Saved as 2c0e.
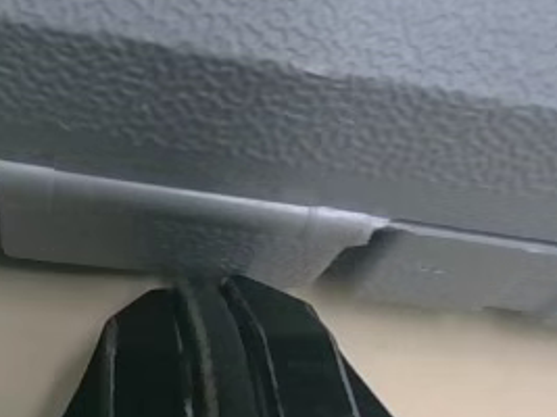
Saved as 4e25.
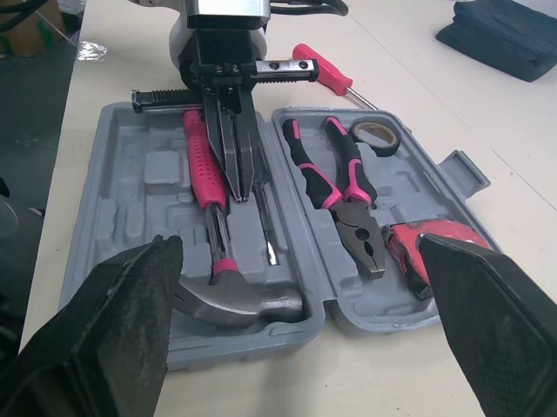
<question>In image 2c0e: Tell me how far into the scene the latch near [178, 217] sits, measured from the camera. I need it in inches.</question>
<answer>Roughly 3.1 inches from the viewpoint.</answer>
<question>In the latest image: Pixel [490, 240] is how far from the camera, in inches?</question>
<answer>Pixel [490, 240] sits about 8.6 inches away.</answer>
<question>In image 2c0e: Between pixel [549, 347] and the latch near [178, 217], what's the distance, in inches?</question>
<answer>Looks like 2.3 inches.</answer>
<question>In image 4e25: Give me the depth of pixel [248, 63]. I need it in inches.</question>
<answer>Pixel [248, 63] sits about 8.4 inches away.</answer>
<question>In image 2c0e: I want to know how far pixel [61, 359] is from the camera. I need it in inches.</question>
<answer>It's 3.7 inches away.</answer>
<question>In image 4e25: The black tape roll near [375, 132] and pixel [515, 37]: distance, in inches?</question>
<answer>14.2 inches or so.</answer>
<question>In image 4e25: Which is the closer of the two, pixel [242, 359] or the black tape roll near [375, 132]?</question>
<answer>Pixel [242, 359] is closest.</answer>
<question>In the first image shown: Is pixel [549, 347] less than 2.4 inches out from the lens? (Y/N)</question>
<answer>N.</answer>
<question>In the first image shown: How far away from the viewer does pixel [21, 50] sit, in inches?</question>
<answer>2.5 inches.</answer>
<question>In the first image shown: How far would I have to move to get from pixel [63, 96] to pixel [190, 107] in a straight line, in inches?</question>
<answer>Looks like 0.4 inches.</answer>
